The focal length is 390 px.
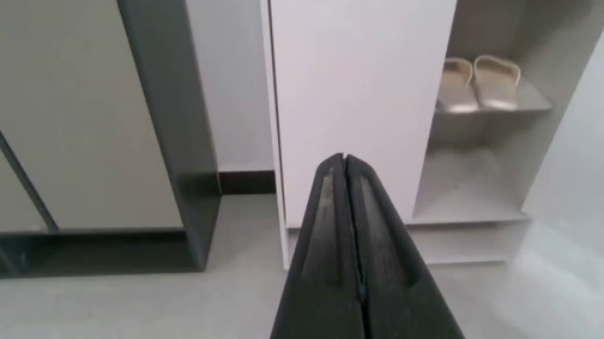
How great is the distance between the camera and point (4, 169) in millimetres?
617

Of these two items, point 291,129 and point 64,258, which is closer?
point 291,129

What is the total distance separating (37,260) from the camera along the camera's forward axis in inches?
31.04

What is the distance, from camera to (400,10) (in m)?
0.484

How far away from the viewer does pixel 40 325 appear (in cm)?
70.1

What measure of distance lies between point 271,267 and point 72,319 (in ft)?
1.222

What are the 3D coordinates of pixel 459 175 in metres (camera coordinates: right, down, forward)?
(0.324, 0.013, 0.795)

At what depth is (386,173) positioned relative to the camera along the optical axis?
2.087 feet

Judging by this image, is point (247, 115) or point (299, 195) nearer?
point (299, 195)

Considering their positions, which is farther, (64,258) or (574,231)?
(64,258)

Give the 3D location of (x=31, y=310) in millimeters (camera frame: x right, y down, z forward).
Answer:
(-502, 263, 725)

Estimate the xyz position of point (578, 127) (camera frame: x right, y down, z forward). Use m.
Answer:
(0.419, -0.063, 0.580)

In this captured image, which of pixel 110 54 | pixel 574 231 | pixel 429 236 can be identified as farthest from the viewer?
pixel 429 236

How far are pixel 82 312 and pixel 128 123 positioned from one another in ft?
1.285

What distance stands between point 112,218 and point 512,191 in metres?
0.743

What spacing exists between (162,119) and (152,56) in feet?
0.291

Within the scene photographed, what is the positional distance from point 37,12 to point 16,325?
0.554m

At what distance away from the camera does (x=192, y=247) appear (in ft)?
2.395

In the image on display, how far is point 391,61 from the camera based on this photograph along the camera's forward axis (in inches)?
20.61

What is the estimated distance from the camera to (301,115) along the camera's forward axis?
57.1 centimetres

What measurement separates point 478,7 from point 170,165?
620 mm

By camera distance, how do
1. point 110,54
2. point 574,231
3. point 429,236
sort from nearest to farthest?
point 110,54 → point 574,231 → point 429,236

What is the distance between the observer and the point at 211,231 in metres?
0.852
